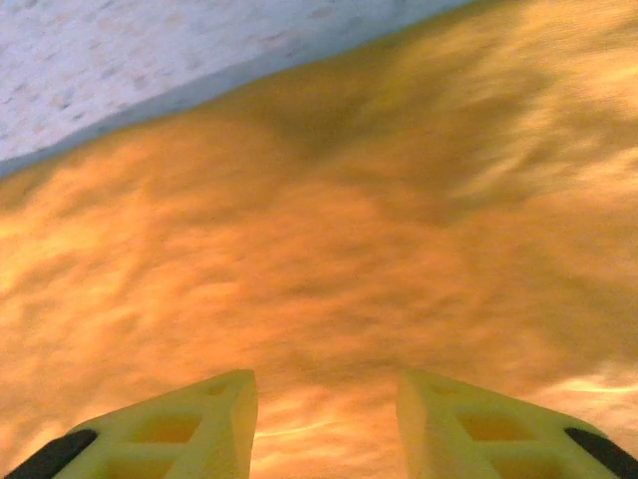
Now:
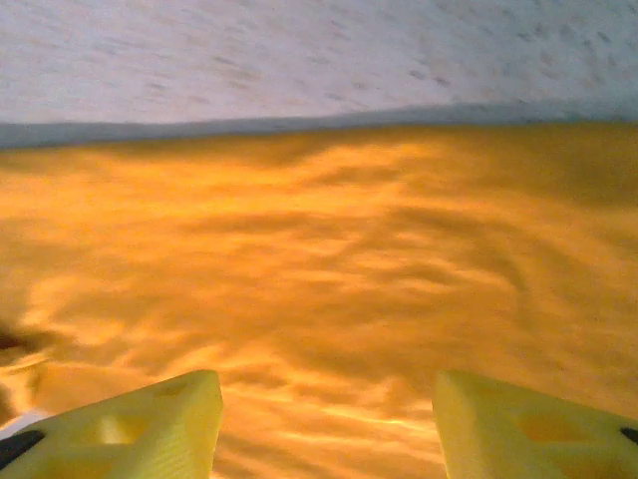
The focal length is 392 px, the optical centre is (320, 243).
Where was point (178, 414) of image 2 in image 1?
on the gripper
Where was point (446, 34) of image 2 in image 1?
out of view
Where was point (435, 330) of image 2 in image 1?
[94, 232]
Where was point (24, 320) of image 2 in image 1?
out of view
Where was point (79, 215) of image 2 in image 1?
out of view
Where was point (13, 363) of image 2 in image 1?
out of view
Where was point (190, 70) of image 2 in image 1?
out of view
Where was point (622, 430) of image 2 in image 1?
on the gripper
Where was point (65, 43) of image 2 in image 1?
out of view
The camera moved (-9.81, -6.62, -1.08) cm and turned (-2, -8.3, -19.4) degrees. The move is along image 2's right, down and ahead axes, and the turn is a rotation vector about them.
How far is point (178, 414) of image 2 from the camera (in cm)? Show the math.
In image 1: it moves with the camera, so can't triangulate
Depth by eye: about 7.0 cm
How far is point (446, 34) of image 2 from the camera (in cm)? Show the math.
In image 1: out of view, so can't triangulate
Depth by eye: about 11.9 cm
